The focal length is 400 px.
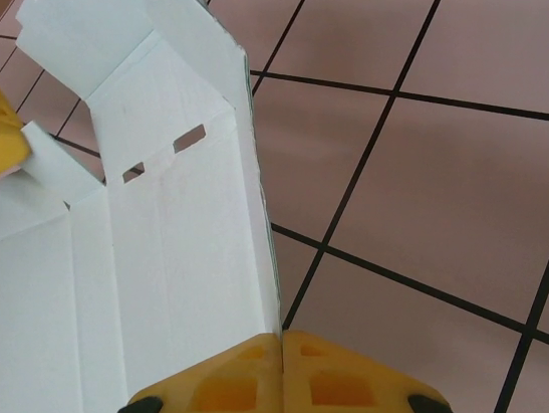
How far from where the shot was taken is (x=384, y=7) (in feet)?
0.854

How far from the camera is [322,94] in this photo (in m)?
0.256

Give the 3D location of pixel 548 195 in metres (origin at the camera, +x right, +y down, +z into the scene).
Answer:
(0.124, -0.005, 0.178)

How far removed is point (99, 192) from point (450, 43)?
0.693 ft

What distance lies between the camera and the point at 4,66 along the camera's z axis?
49.4cm

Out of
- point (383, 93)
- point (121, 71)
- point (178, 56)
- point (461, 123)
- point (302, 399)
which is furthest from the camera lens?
point (383, 93)

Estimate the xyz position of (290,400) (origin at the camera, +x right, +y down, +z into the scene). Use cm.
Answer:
(0.3, 3.1, 6.2)

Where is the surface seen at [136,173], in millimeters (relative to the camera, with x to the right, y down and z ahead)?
(-64, -16, 185)

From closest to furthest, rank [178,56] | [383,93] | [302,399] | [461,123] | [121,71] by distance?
[302,399]
[178,56]
[121,71]
[461,123]
[383,93]

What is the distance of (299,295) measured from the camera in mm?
212

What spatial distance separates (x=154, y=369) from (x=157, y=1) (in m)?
0.142

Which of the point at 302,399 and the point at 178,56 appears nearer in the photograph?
the point at 302,399

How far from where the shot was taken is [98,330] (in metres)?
0.191

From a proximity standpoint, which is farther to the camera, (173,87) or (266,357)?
(173,87)

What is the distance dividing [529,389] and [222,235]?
5.32 inches

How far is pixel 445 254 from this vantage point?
0.187 m

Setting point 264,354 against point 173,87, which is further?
point 173,87

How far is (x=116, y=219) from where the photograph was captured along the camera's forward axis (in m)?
0.189

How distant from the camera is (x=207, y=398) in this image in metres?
0.071

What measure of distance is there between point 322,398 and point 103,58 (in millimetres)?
173

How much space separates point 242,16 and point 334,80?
119 millimetres

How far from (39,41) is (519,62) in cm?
23.6

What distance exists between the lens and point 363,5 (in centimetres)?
26.9
